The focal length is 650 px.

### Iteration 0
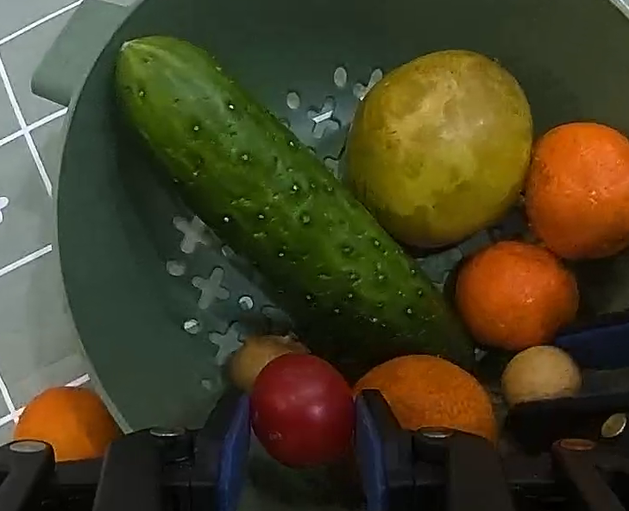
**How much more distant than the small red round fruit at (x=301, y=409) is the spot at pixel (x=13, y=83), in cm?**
8.9 cm

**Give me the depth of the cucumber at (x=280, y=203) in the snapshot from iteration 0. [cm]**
17.3 cm


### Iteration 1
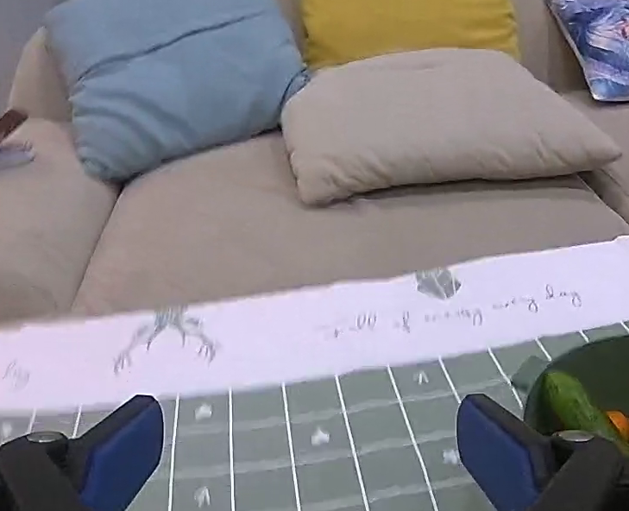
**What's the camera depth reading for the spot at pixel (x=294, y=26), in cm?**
122.4 cm

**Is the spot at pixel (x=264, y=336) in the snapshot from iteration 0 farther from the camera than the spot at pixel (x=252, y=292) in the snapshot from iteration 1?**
No

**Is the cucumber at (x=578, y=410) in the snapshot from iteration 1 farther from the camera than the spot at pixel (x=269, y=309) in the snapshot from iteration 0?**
Yes

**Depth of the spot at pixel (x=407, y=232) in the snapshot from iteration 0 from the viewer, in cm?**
20.6 cm

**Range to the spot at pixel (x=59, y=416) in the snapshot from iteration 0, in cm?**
17.6 cm

